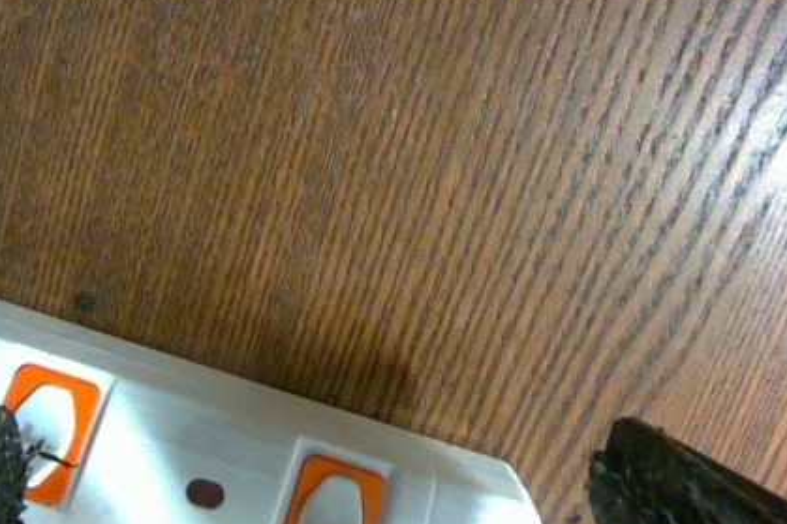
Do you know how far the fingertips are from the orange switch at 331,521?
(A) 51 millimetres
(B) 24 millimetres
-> B
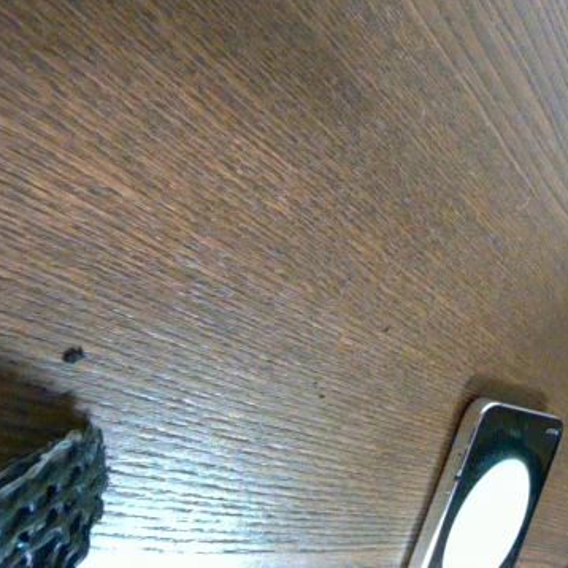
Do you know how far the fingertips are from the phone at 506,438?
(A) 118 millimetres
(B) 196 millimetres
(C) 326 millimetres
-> A
